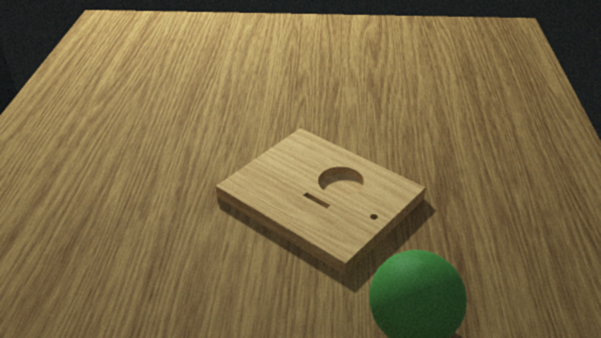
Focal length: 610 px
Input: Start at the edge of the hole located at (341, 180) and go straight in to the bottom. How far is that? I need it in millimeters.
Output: 9
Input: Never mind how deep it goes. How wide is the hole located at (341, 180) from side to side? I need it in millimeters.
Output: 42
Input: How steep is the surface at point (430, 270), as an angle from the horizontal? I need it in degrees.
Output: 10
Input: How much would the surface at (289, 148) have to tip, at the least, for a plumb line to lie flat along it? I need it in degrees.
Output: 90
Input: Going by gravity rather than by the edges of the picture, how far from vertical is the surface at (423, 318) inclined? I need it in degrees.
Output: 27
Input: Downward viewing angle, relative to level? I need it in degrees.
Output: 39
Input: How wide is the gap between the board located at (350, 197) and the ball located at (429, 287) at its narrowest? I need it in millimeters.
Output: 38
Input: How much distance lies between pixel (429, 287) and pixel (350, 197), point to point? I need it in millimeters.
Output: 158
